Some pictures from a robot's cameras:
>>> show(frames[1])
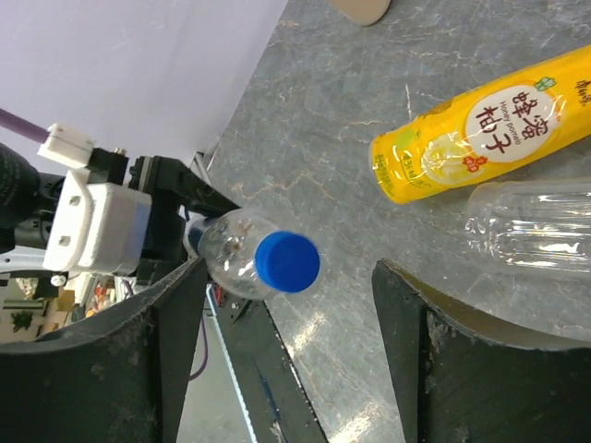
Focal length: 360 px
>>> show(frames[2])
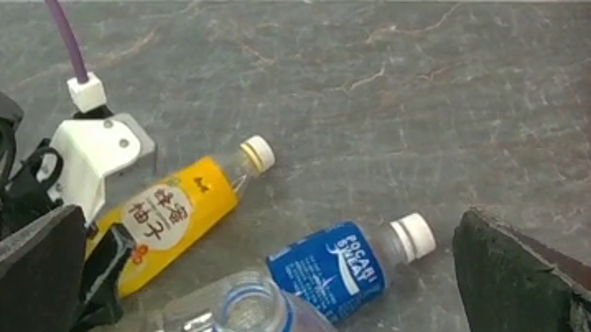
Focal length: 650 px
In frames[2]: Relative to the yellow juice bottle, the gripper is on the right.
